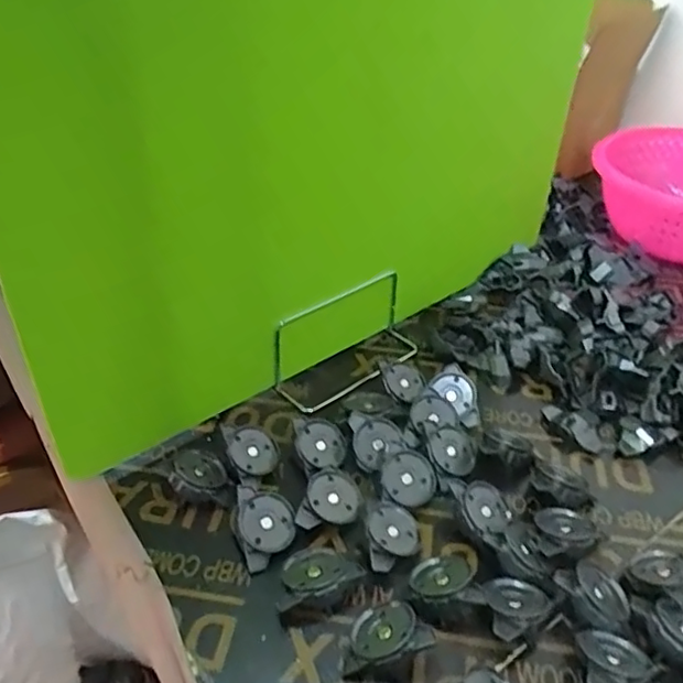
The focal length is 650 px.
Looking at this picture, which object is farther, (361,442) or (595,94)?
(595,94)

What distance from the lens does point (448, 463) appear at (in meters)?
0.522

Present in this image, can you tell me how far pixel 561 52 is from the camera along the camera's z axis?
577 mm

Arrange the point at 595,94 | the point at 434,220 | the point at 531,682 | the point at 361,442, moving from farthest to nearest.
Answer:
the point at 595,94
the point at 434,220
the point at 361,442
the point at 531,682

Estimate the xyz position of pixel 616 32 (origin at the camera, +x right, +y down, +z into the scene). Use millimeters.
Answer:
(350, -394, 832)

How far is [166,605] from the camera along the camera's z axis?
1.414 feet

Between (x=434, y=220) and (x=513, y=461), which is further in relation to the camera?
(x=434, y=220)

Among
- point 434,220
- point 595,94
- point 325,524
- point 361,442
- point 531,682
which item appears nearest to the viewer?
point 531,682

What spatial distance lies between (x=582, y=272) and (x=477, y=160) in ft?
0.698

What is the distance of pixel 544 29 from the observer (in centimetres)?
53.1

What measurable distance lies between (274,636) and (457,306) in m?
0.372

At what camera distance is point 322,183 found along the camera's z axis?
0.464 meters

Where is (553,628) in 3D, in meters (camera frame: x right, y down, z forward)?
(0.142, 0.192, 0.436)

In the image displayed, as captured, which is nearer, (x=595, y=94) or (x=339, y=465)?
(x=339, y=465)

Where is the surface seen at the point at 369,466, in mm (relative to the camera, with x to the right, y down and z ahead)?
(23, 101, 525)

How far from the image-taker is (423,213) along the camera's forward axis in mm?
600

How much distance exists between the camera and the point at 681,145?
32.97 inches

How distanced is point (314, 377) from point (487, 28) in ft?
1.073

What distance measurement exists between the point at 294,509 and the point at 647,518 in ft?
0.883

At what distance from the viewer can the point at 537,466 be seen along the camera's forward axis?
51.7 centimetres

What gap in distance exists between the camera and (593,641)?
41.3 centimetres

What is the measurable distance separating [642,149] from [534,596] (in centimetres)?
62.7

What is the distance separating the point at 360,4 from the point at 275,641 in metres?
0.380
